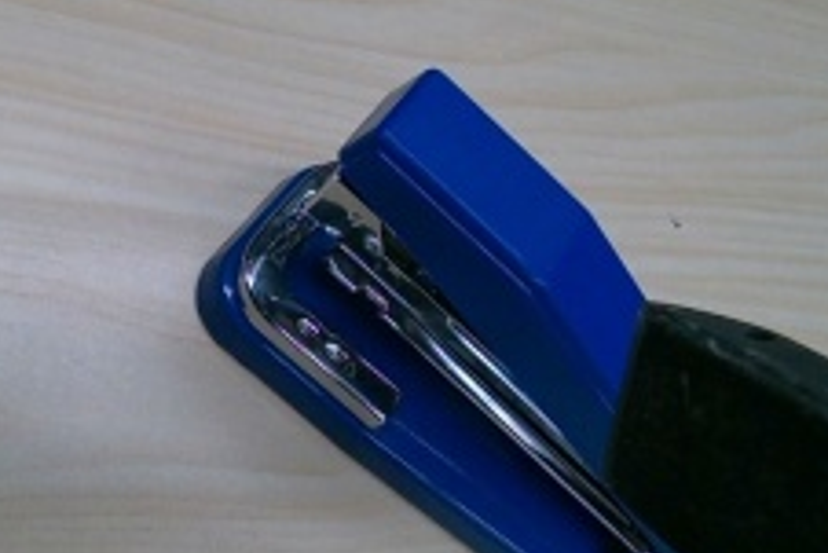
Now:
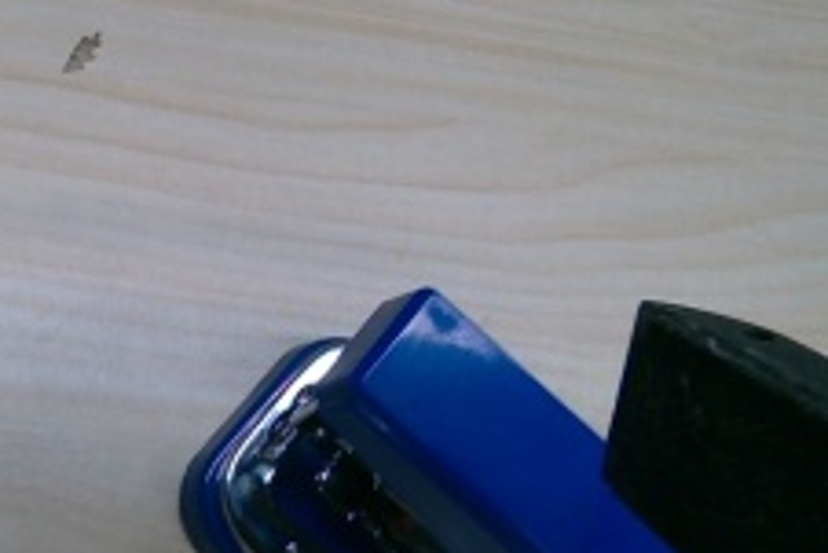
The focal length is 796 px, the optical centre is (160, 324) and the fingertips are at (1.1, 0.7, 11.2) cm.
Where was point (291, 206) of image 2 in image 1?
[283, 60]
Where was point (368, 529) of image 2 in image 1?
[370, 298]
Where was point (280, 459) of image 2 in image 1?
[292, 247]
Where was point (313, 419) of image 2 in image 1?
[320, 205]
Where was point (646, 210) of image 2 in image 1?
[579, 87]
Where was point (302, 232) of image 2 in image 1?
[293, 82]
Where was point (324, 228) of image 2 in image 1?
[312, 81]
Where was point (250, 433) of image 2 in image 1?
[262, 233]
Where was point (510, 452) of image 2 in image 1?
[502, 196]
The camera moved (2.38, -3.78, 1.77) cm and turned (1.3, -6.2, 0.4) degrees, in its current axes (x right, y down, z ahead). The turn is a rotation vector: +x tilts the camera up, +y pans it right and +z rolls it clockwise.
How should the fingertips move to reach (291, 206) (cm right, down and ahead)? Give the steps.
Match in image 1: (283, 60)
Lens distortion: small
Without the rotation = (283, 60) rotated by (-1.3, 6.2, -0.4) degrees = (370, 73)
Disparity in y = 73 - 206 = -133 px
Pixels from centre = 73 - 324 = -251 px
Depth = (focal length * move down - pixels from centre * move ahead) / disparity = (796 * (-3.78) - (-251) * 1.77) / (-133) = (-3008.88 - (-444.27)) / (-133) = -2564.61 / (-133) = 19.3 cm
Right of the camera = (x - centre x) * depth / focal length = (291 - 160) * 19.3 / 796 = 3.2 cm
Down from the camera = (y - centre y) * depth / focal length = (206 - 324) * 19.3 / 796 = -2.9 cm
From the fingertips = (right, down, depth) - fingertips = (3.2, -2.9, 19.3) - (1.1, 0.7, 11.2) = (2.1, -3.6, 8.1) cm
Would closing now pinch that exact spot? no
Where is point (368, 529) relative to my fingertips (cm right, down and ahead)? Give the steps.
Match in image 1: (370, 298)
Lens distortion: small
Without the rotation = (370, 298) rotated by (-1.3, 6.2, -0.4) degrees = (465, 314)
Disparity in y = 314 - 529 = -215 px
Pixels from centre = 314 - 324 = -10 px
Depth = (focal length * move down - pixels from centre * move ahead) / disparity = (796 * (-3.78) - (-10) * 1.77) / (-215) = (-3008.88 - (-17.7)) / (-215) = -2991.18 / (-215) = 13.9 cm
Right of the camera = (x - centre x) * depth / focal length = (368 - 160) * 13.9 / 796 = 3.6 cm
Down from the camera = (y - centre y) * depth / focal length = (529 - 324) * 13.9 / 796 = 3.6 cm
From the fingertips = (right, down, depth) - fingertips = (3.6, 3.6, 13.9) - (1.1, 0.7, 11.2) = (2.5, 2.9, 2.7) cm
Would closing now pinch that exact spot? no
